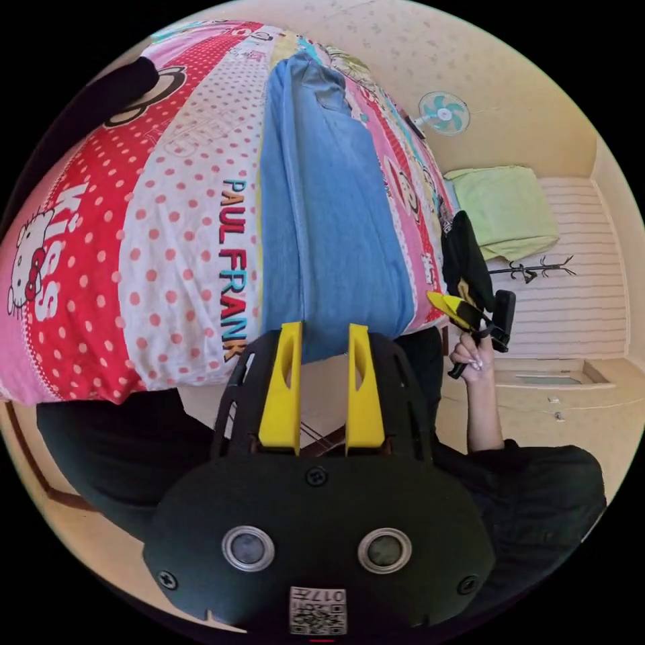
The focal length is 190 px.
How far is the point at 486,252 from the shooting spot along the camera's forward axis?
1.395m

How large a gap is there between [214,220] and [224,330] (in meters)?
0.090

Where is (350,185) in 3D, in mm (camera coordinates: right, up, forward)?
(39, 210, 231)

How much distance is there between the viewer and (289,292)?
0.167 m

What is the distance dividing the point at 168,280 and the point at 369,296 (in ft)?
0.693

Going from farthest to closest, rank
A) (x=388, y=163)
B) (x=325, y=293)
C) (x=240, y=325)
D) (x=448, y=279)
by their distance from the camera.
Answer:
(x=448, y=279)
(x=388, y=163)
(x=325, y=293)
(x=240, y=325)

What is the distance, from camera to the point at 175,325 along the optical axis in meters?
0.111

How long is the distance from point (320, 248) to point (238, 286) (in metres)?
0.096

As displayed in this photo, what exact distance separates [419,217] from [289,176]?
47.1 centimetres

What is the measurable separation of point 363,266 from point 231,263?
0.160m

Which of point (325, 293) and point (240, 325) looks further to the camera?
point (325, 293)

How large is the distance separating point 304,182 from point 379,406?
231mm

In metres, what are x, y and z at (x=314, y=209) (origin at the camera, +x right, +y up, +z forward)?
(-0.010, 0.133, 0.186)

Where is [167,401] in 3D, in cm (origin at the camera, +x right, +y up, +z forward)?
(-20.0, -9.3, 18.3)

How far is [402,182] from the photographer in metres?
0.401

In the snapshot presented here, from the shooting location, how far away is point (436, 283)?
1.481 feet

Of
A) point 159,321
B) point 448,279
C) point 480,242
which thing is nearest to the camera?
point 159,321

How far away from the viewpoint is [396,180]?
38.3 cm

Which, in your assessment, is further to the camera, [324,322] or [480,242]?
[480,242]

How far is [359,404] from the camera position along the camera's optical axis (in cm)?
7.4

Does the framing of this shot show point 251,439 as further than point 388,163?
No

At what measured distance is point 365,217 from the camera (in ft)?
0.803

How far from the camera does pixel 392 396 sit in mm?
76
